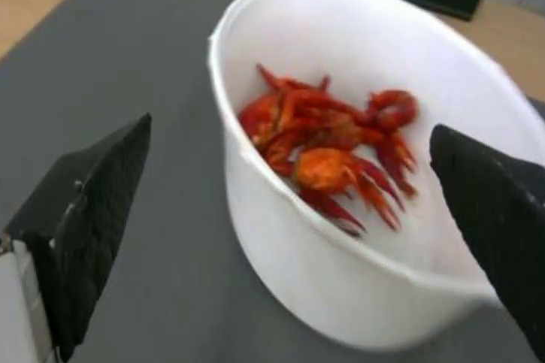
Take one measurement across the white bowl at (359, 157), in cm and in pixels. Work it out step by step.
Actual size ≈ 22.9 cm
Endpoints: (271, 291), (446, 26)
Apparent size = √((446 - 271)² + (291 - 26)²) = 318 px
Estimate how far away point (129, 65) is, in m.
0.351
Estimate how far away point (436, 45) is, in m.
0.318
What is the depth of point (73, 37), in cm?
35.5
